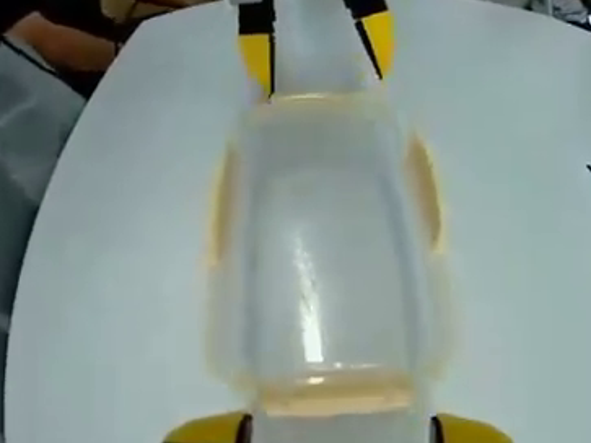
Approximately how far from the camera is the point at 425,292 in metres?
0.21

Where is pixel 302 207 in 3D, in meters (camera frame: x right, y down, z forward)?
(0.005, -0.010, 0.254)

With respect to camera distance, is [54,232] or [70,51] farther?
[70,51]

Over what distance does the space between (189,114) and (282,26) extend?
0.710ft

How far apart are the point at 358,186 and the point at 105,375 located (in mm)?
235

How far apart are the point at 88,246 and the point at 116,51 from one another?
0.66 meters

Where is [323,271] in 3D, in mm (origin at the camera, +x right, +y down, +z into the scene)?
(18, 33, 225)

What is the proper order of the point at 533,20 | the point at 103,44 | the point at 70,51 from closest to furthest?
the point at 533,20, the point at 70,51, the point at 103,44

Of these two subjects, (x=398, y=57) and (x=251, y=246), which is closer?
(x=251, y=246)

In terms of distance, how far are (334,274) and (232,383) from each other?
97 millimetres

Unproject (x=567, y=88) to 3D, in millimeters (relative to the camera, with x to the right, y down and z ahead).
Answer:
(373, -201, 343)

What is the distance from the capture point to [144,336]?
0.685 feet

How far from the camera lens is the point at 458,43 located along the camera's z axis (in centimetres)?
39.7

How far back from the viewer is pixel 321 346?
19.7 centimetres

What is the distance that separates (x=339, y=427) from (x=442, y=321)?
0.304 feet

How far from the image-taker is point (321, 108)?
0.32 meters

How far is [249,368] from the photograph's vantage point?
0.19 m

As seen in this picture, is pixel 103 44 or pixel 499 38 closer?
pixel 499 38

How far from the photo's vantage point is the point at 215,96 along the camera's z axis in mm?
346

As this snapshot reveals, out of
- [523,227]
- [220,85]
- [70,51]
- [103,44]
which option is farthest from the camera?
[103,44]

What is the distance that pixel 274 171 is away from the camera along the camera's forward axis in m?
0.28

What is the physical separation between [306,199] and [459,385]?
0.555ft

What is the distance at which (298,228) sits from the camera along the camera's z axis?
24.4cm
